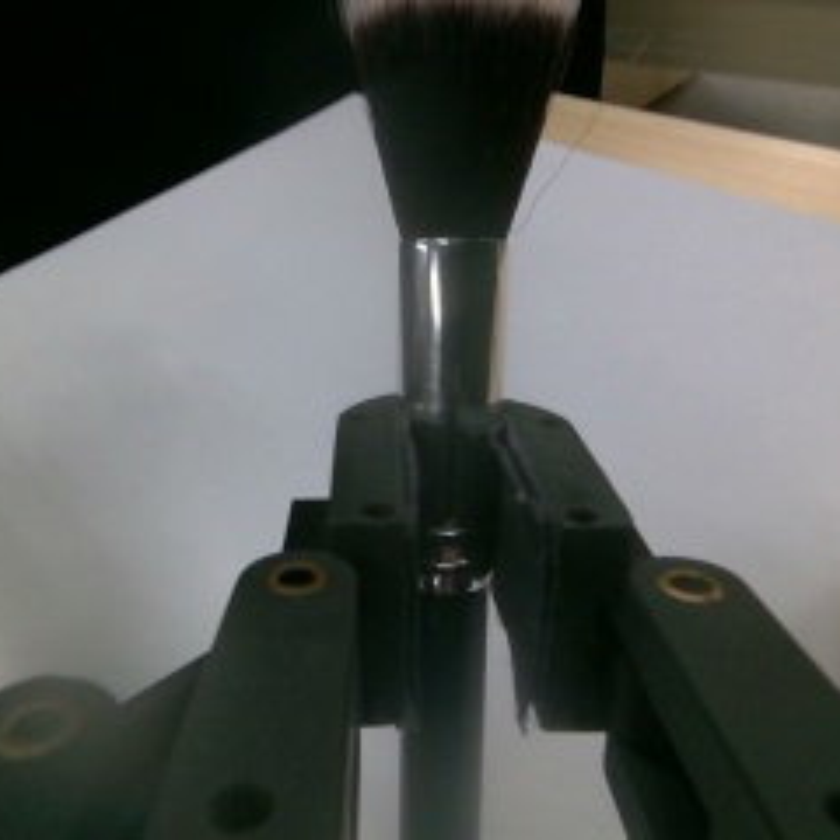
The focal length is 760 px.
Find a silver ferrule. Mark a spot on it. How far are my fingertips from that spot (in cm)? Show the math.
Where the fingertips would meet: pixel (440, 462), depth: about 11.2 cm
Silver ferrule: pixel (449, 267), depth: about 7.9 cm
Forward = object depth - fingertip depth = 7.9 - 11.2 = -3.3 cm
Right of the fingertips: about -0.2 cm
Down from the fingertips: about -2.2 cm
Straight-line distance = sqrt(forward^2 + right^2 + down^2) = sqrt((-3.3)^2 + (-0.2)^2 + (-2.2)^2) = 4.0 cm
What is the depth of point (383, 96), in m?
0.08
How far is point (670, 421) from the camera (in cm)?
27.5
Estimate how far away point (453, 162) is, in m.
0.08
